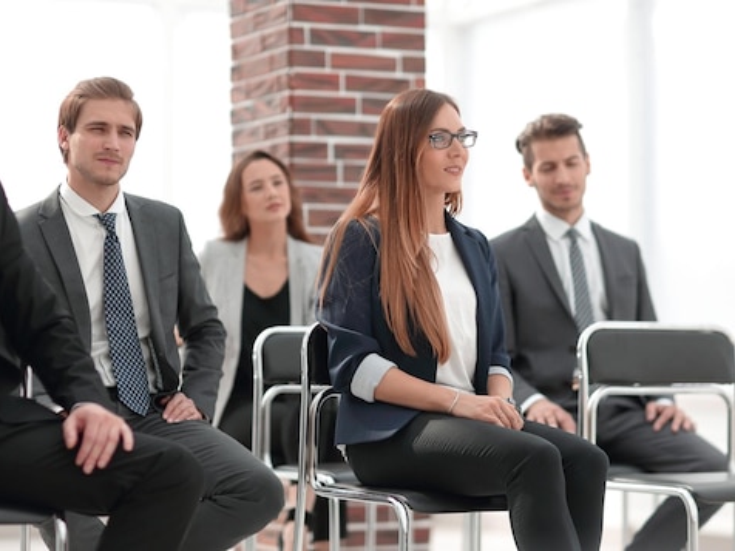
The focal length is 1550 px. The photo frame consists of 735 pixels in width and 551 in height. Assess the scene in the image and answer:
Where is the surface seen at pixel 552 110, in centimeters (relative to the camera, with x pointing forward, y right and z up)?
(729, 87, 78)

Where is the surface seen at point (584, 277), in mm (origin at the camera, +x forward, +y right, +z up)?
(4336, 609, -4)

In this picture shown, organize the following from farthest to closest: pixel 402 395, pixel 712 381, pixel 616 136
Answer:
pixel 616 136 → pixel 712 381 → pixel 402 395

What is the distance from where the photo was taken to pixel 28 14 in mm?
7148

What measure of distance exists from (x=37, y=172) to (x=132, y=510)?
189 inches

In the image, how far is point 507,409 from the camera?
3184 mm

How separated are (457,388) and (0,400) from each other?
1.06 meters

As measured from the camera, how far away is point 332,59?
514 centimetres

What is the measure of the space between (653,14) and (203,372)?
12.8ft

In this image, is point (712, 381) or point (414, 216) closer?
point (414, 216)

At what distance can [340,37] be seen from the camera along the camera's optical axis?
5145 mm

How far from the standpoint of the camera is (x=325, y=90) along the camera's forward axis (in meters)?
5.15

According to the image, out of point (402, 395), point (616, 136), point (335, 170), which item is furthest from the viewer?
point (616, 136)

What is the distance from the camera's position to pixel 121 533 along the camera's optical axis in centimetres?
259

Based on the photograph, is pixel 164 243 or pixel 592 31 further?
pixel 592 31

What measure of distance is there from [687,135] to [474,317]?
11.7 ft

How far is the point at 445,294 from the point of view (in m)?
3.33

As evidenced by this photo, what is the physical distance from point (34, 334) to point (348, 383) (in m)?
0.78

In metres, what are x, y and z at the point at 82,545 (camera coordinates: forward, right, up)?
(3.43, -0.63, -0.60)

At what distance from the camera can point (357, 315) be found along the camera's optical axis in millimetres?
3227

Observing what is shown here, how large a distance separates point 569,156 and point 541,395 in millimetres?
731

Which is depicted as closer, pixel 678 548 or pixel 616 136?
pixel 678 548

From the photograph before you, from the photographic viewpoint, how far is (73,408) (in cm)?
262
